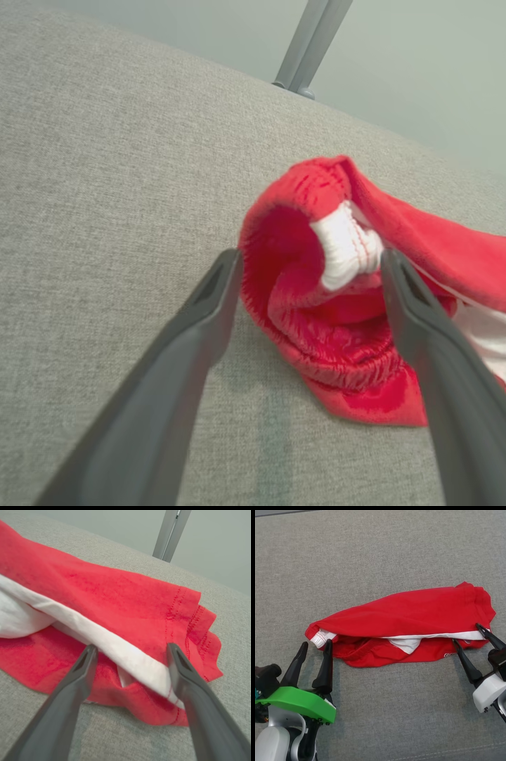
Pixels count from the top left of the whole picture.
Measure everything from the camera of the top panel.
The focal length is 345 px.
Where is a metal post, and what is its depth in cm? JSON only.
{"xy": [312, 43], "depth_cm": 60.2}
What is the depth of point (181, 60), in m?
0.26
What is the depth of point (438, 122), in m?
0.75
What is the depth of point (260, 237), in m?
0.12
